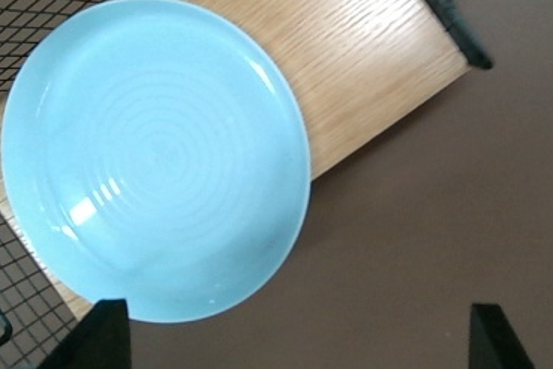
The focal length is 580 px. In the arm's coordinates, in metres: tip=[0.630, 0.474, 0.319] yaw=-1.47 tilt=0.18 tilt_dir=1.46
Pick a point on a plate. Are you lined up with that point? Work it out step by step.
Plate: pixel (155, 150)
Where the gripper would land: (397, 148)
Error right in the picture ≈ -0.128 m
Error up in the picture ≈ 0.022 m
Picture right, in the arm's axes = (cos(yaw), sin(yaw)) = (cos(-1.47), sin(-1.47)) = (0.101, -0.995)
Picture up, in the arm's axes = (-sin(yaw), cos(yaw)) = (0.995, 0.101)
Move = error right × picture right + error up × picture up = -0.128 × (0.101, -0.995) + 0.022 × (0.995, 0.101) = (0.009, 0.130) m
Target = tip + move = (0.630, 0.474) + (0.009, 0.130) = (0.639, 0.604) m
Length of the move = √(0.009² + 0.130²) = 0.130 m
Lined up (within 0.02 m)? 0.130 ≥ 0.02, so no
